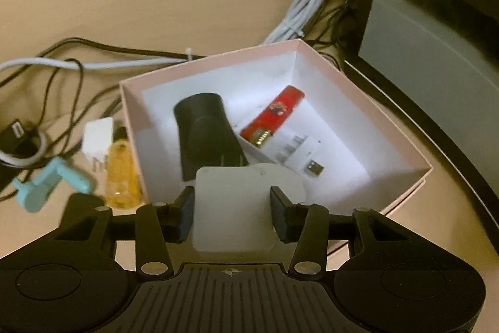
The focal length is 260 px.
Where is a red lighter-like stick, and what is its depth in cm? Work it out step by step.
Position in the image: (274, 116)
Endpoints: (265, 108), (282, 124)
Span in pixels = √((282 - 265)² + (124 - 108)²) = 23 px
Actual span ≈ 2.3 cm
Distance from the camera = focal length × actual span / span in pixels = 260 × 2.3 / 23 = 26.0 cm
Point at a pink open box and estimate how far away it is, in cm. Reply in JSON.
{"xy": [400, 143], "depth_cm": 17.6}
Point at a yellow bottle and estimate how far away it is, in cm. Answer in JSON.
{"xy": [121, 174], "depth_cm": 20.4}
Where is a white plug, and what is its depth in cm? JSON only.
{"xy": [99, 139], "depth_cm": 23.3}
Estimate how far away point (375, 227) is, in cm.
7.5
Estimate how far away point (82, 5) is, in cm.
20.7
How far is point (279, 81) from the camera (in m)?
0.291
